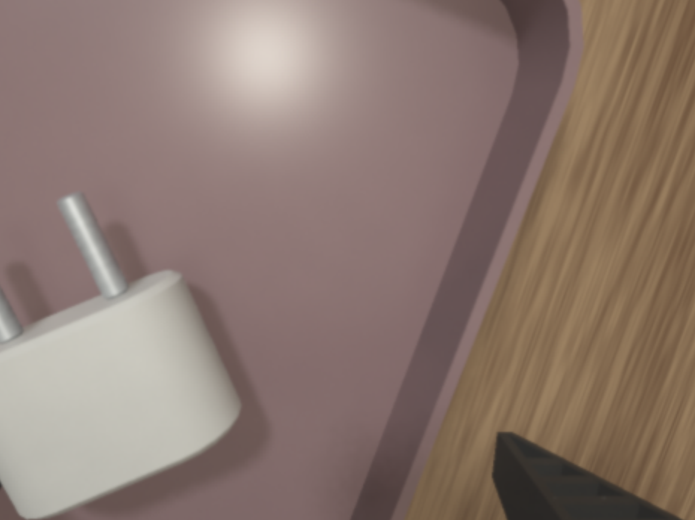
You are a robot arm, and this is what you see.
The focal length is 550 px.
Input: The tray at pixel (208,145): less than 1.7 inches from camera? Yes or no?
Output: No
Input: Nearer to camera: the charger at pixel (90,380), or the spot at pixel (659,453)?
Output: The charger at pixel (90,380)
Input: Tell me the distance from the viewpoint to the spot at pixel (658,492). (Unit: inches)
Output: ~5.1 inches
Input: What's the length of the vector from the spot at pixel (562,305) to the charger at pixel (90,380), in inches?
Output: ~3.6 inches
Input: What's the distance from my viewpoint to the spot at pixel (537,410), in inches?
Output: ~4.8 inches
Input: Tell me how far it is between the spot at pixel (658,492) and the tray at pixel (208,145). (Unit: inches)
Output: ~4.9 inches
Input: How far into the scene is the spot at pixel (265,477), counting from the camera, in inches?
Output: ~4.4 inches
